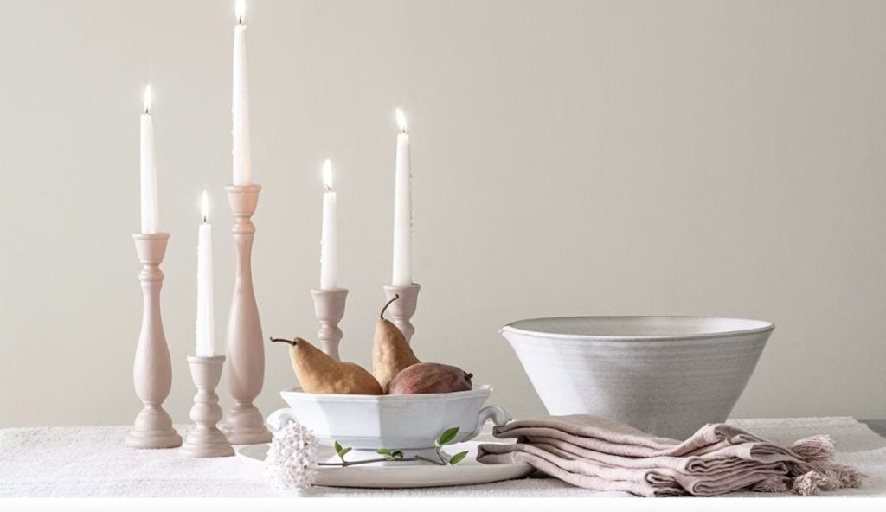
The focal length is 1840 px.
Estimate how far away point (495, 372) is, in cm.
260.5
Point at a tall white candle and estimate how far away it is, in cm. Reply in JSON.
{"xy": [403, 209], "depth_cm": 205.4}
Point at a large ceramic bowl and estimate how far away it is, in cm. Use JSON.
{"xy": [640, 367], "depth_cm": 185.6}
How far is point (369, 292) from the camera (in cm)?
258.5
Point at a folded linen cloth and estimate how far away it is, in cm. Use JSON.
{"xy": [668, 457], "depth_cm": 169.4}
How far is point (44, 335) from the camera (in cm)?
260.3
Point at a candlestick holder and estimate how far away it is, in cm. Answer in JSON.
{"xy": [245, 329], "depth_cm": 204.6}
